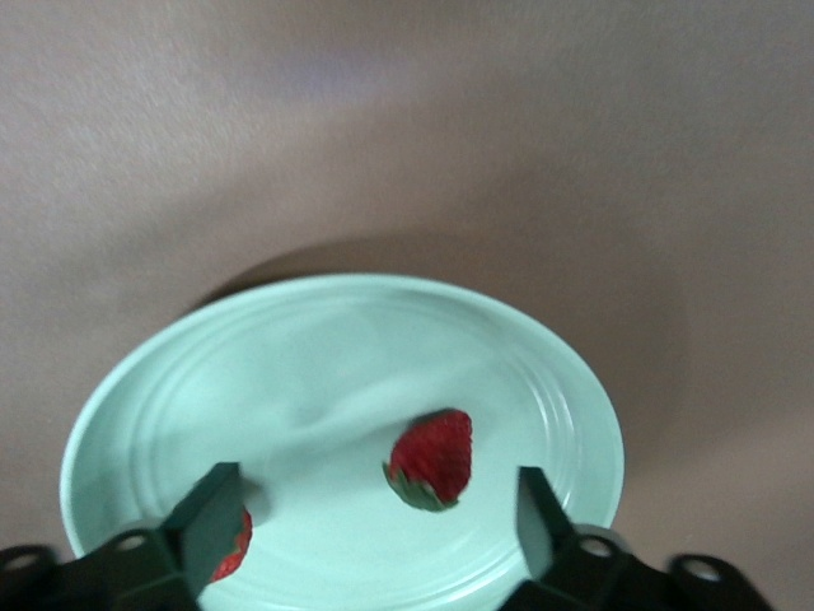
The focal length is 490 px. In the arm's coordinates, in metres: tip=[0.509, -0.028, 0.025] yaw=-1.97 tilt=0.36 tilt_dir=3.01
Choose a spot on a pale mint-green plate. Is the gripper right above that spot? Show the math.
Pale mint-green plate: at (295, 378)
Spot straight below the gripper: (376, 444)
Offset right in the picture ~ -0.028 m
Offset up in the picture ~ 0.032 m
Picture right, in the arm's axes = (cos(yaw), sin(yaw)) = (cos(-1.97), sin(-1.97)) = (-0.389, -0.921)
Picture up, in the arm's axes = (-sin(yaw), cos(yaw)) = (0.921, -0.389)
Move = offset right * picture right + offset up * picture up = -0.028 * (-0.389, -0.921) + 0.032 * (0.921, -0.389) = (0.040, 0.013) m
New position = tip + move = (0.509, -0.028) + (0.040, 0.013) = (0.549, -0.015) m
Distance to move = sqrt(0.040**2 + 0.013**2) = 0.042 m
Lined up (within 0.02 m)? 0.042 >= 0.02, so no
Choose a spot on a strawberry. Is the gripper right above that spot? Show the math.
Strawberry: at (427, 471)
Spot straight below the gripper: (376, 444)
Offset right in the picture ~ 0.018 m
Offset up in the picture ~ -0.006 m
Picture right, in the arm's axes = (cos(yaw), sin(yaw)) = (cos(-1.97), sin(-1.97)) = (-0.389, -0.921)
Picture up, in the arm's axes = (-sin(yaw), cos(yaw)) = (0.921, -0.389)
Move = offset right * picture right + offset up * picture up = 0.018 * (-0.389, -0.921) + (-0.006) * (0.921, -0.389) = (-0.013, -0.014) m
New position = tip + move = (0.509, -0.028) + (-0.013, -0.014) = (0.496, -0.042) m
Distance to move = sqrt((-0.013)**2 + (-0.014)**2) = 0.019 m
Lined up (within 0.02 m)? 0.019 < 0.02, so yes
